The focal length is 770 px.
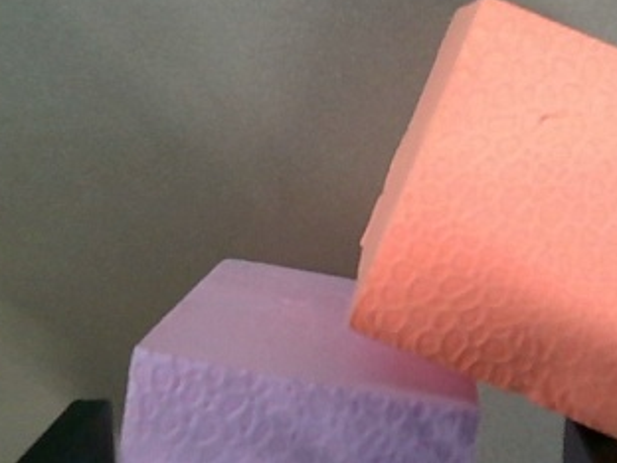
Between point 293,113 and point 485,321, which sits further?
point 293,113

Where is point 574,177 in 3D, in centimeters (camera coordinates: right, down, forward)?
(4.2, -0.9, 11.7)

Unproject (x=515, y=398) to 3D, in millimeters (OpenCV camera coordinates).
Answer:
(52, 42, 194)

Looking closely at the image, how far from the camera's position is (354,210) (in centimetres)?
18.8

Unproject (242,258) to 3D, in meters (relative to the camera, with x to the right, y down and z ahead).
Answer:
(-0.016, 0.006, 0.194)

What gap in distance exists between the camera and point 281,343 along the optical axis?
14.5 centimetres

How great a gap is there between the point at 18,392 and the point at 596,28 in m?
0.172

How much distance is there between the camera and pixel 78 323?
0.204m

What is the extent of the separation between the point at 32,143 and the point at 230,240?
0.054 m

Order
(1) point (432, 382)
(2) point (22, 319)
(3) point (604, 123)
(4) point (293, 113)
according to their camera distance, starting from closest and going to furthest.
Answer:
(3) point (604, 123) → (1) point (432, 382) → (4) point (293, 113) → (2) point (22, 319)

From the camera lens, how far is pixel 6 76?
191 millimetres

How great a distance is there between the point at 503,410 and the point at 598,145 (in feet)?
0.324

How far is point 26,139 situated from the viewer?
0.638 feet

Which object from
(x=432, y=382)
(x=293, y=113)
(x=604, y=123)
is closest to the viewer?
(x=604, y=123)

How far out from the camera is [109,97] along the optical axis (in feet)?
0.621

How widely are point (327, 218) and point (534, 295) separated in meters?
0.076

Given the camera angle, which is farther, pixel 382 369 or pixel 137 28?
pixel 137 28

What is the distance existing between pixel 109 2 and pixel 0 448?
11.9 centimetres

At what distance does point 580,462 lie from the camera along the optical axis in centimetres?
13.6

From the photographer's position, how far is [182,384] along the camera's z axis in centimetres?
13.3

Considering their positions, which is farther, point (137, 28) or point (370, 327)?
point (137, 28)

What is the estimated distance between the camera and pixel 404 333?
126 millimetres

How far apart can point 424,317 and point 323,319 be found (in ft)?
0.129
